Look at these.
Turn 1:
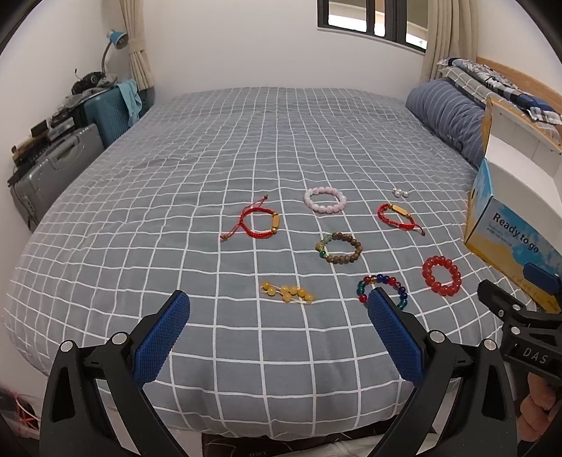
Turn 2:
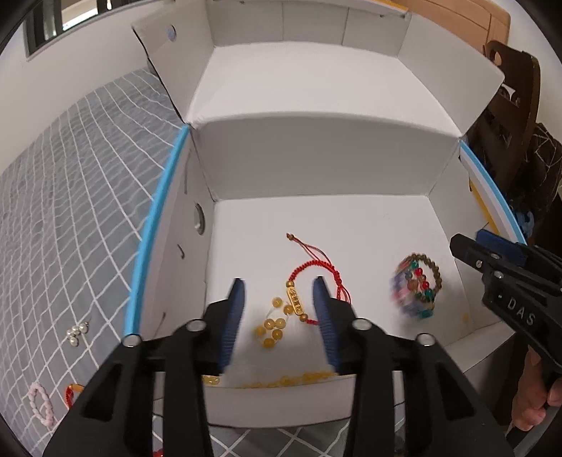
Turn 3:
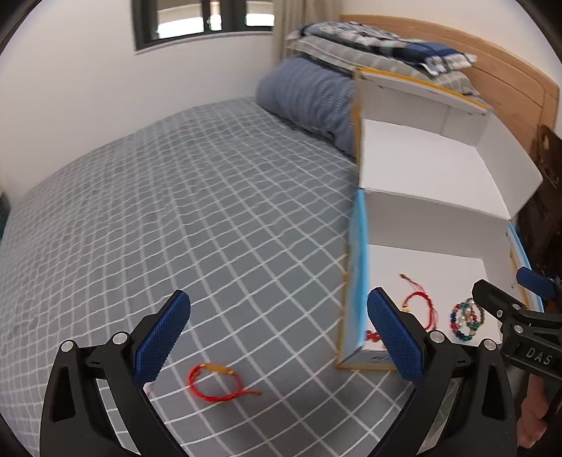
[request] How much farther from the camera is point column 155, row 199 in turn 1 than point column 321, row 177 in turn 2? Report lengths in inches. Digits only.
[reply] 4.7
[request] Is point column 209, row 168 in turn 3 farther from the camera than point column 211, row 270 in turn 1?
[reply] Yes.
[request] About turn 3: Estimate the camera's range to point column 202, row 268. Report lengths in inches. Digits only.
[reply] 13.9
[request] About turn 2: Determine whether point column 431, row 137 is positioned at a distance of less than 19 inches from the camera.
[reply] Yes.
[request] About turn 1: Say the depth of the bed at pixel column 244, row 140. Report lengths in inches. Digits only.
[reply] 24.0
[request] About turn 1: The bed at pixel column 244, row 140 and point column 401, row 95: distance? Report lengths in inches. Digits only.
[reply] 44.8
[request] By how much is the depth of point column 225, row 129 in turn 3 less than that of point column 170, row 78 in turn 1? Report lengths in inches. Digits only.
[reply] 5.9
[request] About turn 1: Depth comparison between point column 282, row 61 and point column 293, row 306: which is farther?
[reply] point column 282, row 61
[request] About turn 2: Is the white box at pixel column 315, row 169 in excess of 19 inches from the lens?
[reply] No.
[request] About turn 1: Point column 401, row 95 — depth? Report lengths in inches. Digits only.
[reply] 41.4
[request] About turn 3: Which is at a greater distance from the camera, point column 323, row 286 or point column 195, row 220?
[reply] point column 195, row 220
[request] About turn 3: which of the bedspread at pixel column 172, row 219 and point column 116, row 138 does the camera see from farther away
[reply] point column 116, row 138
